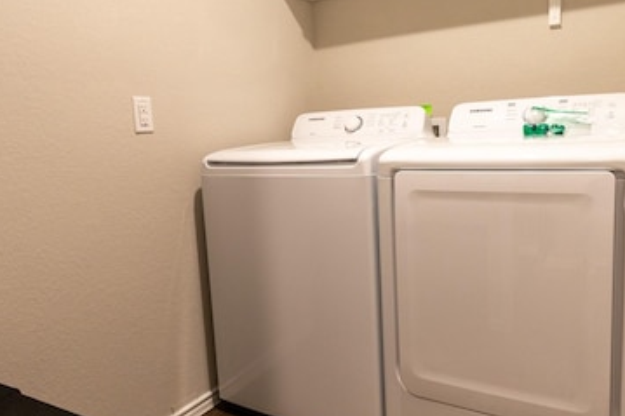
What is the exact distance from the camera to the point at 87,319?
4.96 ft

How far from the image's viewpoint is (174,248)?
175 cm

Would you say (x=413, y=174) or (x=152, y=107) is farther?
(x=152, y=107)

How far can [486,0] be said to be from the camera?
73.0 inches

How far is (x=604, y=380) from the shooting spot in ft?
3.67

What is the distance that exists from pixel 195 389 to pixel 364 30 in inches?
62.1

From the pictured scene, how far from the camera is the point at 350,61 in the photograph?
2.24 m

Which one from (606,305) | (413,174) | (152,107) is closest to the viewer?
(606,305)

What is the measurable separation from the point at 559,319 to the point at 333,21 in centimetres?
163

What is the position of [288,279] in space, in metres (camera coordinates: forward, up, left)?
(1.61, -0.22, 0.07)

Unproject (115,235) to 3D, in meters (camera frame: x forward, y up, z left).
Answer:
(1.56, -0.08, 0.57)

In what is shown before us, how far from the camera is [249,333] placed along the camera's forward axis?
5.68ft

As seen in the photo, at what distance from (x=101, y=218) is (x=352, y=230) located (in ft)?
2.37

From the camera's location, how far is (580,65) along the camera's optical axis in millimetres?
1708

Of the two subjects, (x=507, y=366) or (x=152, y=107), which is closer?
(x=507, y=366)

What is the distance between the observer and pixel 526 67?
180 centimetres

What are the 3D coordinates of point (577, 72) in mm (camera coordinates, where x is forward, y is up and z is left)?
(1715, 479, -934)

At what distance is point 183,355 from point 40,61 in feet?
3.36

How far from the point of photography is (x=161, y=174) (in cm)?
168

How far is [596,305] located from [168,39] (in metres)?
1.44

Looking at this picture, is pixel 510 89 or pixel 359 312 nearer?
pixel 359 312

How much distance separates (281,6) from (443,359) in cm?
154

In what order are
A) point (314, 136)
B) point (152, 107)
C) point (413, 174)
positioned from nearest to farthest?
point (413, 174), point (152, 107), point (314, 136)
